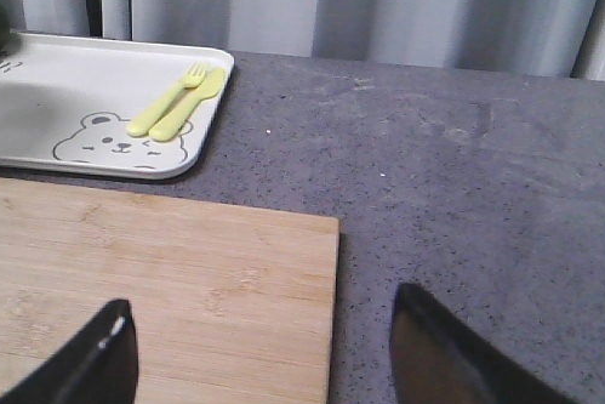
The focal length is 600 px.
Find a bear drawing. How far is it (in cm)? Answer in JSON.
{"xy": [121, 138], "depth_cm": 53.1}
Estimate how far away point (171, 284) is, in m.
0.360
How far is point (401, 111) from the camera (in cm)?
60.1
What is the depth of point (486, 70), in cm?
72.3
